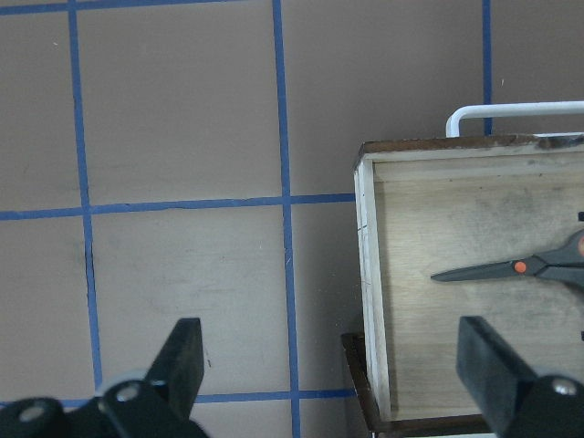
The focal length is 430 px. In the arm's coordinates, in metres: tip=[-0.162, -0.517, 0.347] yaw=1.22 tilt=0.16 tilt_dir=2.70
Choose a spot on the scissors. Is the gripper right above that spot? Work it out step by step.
Scissors: pixel (562, 264)
Going straight down, the gripper lands at: (311, 236)
Gap right in the image ≈ 0.226 m
Gap up in the image ≈ -0.018 m
Image right, in the arm's axes = (cos(yaw), sin(yaw)) = (cos(1.22), sin(1.22)) = (0.344, 0.939)
Image up, in the arm's axes = (-sin(yaw), cos(yaw)) = (-0.939, 0.344)
Move = gap right * image right + gap up * image up = 0.226 * (0.344, 0.939) + (-0.018) * (-0.939, 0.344) = (0.095, 0.206) m
Target = tip + move = (-0.162, -0.517) + (0.095, 0.206) = (-0.067, -0.311) m
Distance to move = sqrt(0.095^2 + 0.206^2) = 0.227 m
Lined up (within 0.02 m)? 0.227 >= 0.02, so no
